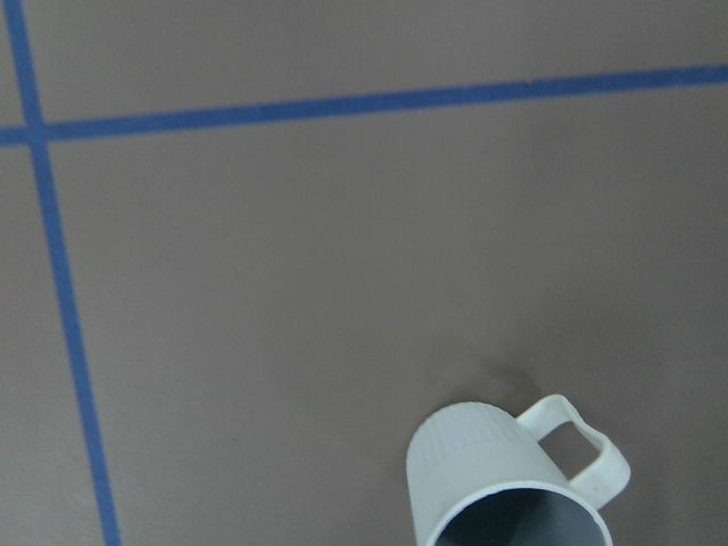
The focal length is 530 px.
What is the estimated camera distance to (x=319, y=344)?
305 millimetres

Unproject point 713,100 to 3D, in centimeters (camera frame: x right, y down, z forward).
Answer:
(19.3, -9.7, 29.1)

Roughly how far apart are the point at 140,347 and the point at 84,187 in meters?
0.094

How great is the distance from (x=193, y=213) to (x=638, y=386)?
27.6cm

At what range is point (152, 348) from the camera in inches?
11.95

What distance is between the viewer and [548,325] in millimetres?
306

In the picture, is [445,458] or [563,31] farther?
[563,31]

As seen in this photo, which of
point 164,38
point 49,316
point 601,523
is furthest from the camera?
point 49,316

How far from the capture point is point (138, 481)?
0.315 m

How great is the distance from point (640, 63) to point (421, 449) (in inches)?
9.50

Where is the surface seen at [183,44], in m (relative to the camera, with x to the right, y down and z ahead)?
(-0.096, -0.122, 0.280)

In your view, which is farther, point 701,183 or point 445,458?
point 701,183

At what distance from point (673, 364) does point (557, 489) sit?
5.41 inches

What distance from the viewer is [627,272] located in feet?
0.994

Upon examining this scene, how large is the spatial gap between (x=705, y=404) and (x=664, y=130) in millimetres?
164

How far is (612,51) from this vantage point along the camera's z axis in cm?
28.5

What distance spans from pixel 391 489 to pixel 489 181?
0.191 meters

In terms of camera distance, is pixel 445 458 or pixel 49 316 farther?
pixel 49 316

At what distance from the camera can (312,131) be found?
0.288 m

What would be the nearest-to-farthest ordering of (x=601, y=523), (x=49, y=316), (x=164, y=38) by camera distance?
(x=601, y=523)
(x=164, y=38)
(x=49, y=316)

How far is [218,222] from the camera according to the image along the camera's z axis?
29.4cm

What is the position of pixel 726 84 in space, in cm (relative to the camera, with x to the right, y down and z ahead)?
(19.9, -10.5, 28.9)

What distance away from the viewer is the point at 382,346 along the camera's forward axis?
0.306 metres
